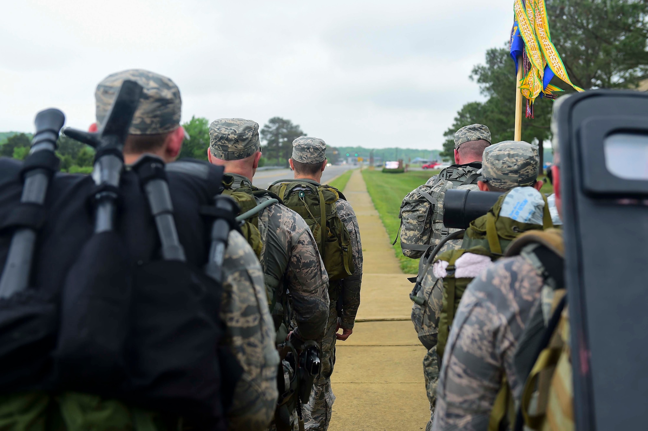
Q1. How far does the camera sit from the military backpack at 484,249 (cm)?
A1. 203.2 cm

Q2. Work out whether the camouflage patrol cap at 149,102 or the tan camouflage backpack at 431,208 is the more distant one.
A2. the tan camouflage backpack

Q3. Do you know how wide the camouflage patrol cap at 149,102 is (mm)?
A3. 192 mm

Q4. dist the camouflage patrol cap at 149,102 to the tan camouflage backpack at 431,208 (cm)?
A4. 191.6 cm

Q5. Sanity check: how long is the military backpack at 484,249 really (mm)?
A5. 541 mm

